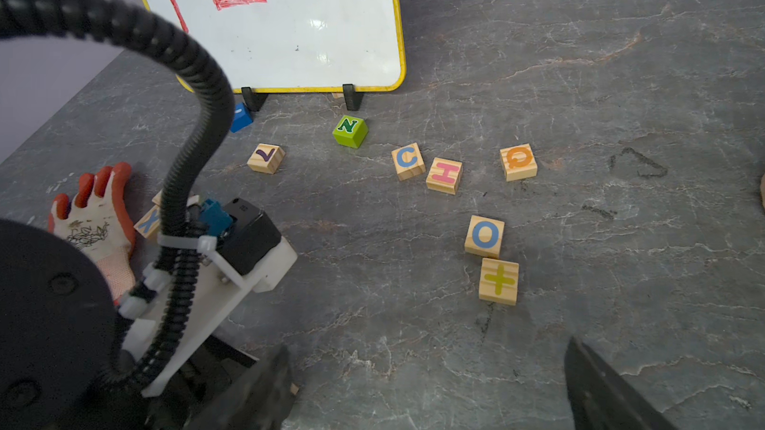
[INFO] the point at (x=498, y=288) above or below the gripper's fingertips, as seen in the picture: above
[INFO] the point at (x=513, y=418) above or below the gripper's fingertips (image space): below
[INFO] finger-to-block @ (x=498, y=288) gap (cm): 17.1
